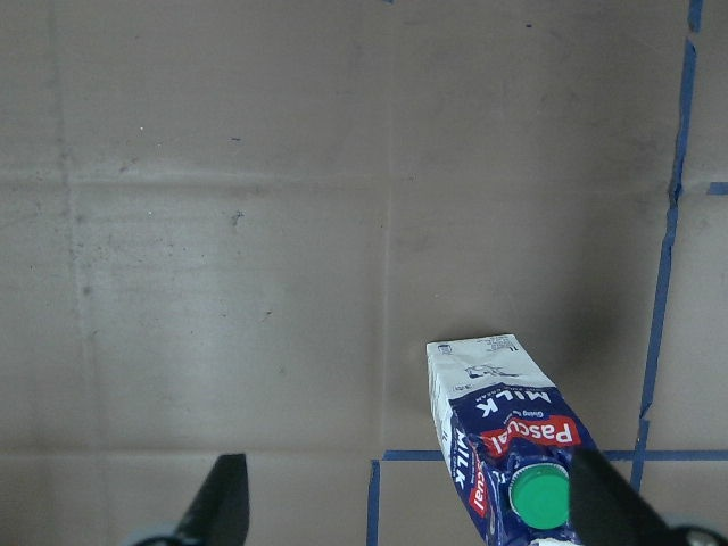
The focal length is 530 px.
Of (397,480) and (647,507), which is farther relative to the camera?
(397,480)

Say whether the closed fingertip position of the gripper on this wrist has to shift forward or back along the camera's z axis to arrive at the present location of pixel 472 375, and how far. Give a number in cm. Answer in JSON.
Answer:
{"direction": "forward", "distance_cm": 20.9}

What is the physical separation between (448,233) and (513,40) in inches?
6.10

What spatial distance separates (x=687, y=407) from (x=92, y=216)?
0.529 metres

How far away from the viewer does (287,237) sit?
16.72 inches

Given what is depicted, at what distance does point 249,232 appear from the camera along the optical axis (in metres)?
0.423

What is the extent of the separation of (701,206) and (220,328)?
40.8 cm

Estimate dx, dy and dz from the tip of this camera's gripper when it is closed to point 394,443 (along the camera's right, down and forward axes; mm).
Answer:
(10, 92, 302)

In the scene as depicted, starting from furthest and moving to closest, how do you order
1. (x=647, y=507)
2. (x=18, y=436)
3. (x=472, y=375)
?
(x=18, y=436) > (x=472, y=375) > (x=647, y=507)

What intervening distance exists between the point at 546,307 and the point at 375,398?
164 millimetres

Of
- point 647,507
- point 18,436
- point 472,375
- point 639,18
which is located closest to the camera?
point 647,507

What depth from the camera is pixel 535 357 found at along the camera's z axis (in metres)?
0.449

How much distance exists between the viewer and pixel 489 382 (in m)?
0.344

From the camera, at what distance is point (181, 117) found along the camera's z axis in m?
0.405

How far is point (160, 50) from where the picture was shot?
0.395m

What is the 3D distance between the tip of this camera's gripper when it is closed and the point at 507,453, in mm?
133

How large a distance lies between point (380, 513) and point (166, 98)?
15.56 inches

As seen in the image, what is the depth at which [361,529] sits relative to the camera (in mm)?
478

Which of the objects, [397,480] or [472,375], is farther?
[397,480]

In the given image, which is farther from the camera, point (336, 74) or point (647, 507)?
point (336, 74)

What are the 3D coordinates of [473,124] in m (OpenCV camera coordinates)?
(0.080, -0.113, 0.411)

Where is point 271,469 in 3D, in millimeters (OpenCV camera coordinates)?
(-88, 176, 464)

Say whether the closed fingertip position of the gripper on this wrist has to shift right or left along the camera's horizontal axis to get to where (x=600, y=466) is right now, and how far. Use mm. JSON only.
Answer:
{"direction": "right", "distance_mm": 47}

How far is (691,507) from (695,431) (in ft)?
0.253

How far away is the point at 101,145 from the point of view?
40.7 cm

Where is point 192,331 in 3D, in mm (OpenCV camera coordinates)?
(-148, 52, 438)

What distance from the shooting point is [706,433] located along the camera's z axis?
1.535 ft
